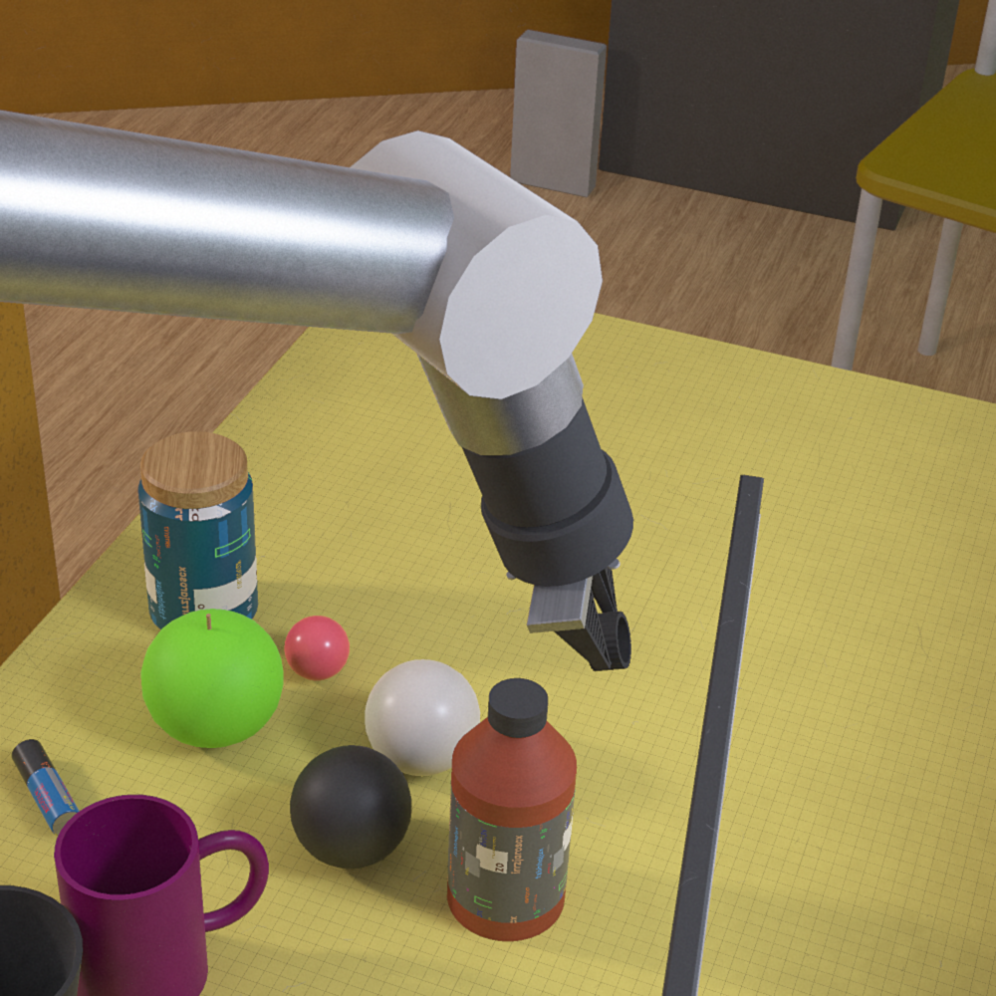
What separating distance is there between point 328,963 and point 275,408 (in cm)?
52.3

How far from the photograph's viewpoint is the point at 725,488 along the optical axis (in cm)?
133.6

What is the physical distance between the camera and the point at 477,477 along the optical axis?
72.5 centimetres

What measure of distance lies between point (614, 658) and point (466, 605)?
43.0 centimetres

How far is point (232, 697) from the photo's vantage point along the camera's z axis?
3.481ft

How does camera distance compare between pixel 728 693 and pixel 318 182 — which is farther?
pixel 318 182

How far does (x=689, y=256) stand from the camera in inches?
122.28

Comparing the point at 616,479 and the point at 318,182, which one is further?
the point at 616,479

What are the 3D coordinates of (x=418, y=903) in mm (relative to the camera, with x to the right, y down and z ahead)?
(-43, 220, 1015)

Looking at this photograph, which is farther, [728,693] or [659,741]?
[659,741]

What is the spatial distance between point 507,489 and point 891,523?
655 millimetres

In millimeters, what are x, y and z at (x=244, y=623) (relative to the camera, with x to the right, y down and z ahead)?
(-147, 73, 1087)

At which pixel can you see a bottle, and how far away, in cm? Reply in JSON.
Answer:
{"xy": [510, 818], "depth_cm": 94.2}

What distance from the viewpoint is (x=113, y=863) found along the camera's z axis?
3.154 feet

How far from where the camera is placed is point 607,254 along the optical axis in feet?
10.170

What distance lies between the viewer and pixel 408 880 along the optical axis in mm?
1028

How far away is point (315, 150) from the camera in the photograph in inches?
132.37

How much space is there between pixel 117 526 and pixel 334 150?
1141 millimetres

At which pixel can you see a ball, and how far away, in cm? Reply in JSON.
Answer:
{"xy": [351, 807], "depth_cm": 99.2}
